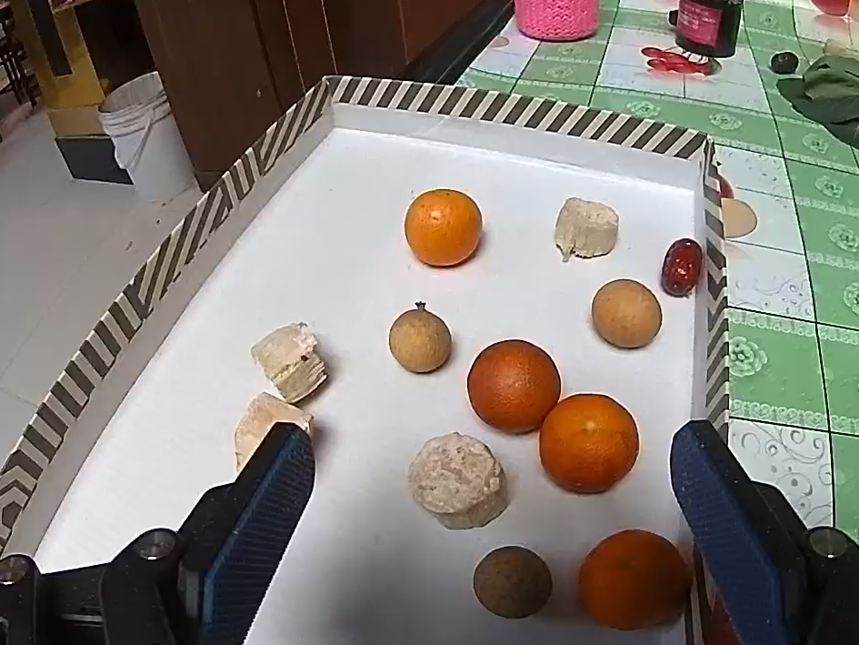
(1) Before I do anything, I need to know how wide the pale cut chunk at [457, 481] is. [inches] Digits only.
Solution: 1.3
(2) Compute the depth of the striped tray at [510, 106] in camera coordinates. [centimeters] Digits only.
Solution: 29.4
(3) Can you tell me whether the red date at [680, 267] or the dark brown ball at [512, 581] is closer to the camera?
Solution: dark brown ball
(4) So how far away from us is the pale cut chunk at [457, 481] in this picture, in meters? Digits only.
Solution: 0.162
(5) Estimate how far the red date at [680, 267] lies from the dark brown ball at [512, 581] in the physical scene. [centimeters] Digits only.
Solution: 14.8
